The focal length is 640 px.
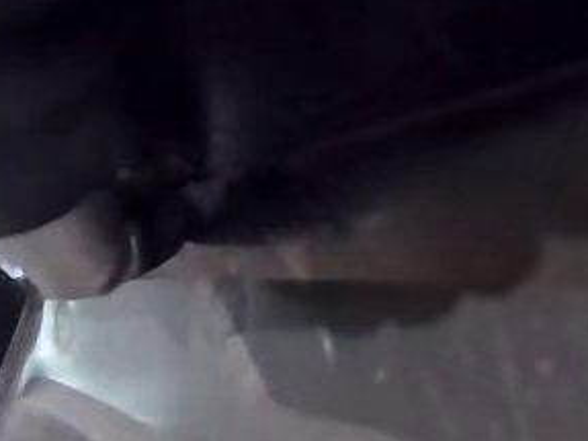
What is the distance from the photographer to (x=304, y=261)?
0.281 feet

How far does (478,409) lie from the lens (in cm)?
6.6

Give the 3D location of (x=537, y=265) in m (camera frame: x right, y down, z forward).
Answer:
(0.024, 0.005, 0.068)

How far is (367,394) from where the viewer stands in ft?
0.24

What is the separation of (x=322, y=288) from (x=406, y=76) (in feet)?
0.09

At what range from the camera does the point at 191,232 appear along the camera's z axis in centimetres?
10.1

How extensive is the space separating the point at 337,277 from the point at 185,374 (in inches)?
1.15

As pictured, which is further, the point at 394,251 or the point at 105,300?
the point at 105,300

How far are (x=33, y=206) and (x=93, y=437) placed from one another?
0.04 m

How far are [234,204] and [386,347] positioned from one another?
0.110 feet

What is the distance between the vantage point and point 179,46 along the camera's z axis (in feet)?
0.25

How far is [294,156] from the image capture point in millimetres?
91

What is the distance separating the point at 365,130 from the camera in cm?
8.7

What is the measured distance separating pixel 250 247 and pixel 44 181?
30mm

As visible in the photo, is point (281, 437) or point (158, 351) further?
point (158, 351)

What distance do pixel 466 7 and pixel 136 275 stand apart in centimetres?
6.2

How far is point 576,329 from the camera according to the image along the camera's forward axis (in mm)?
64

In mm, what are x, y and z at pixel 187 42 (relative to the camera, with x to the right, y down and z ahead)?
(-13, -21, 77)

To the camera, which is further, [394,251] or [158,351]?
[158,351]

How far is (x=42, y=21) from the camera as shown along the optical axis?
0.06m

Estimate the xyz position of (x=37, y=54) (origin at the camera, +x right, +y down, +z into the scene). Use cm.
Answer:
(-2.6, -1.7, 6.5)
